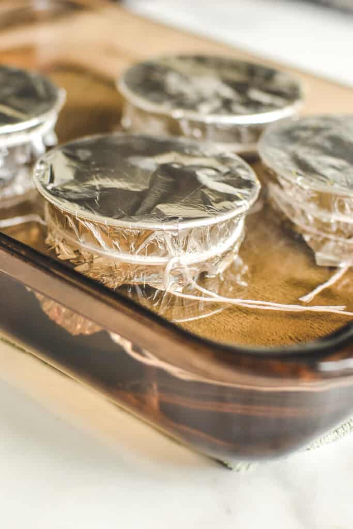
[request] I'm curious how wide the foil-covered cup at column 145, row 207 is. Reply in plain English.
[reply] To fit around the foil-covered cup at column 145, row 207, the fingers should spread 3.2 in.
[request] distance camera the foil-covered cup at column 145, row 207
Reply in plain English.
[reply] The foil-covered cup at column 145, row 207 has a depth from the camera of 15.1 in.
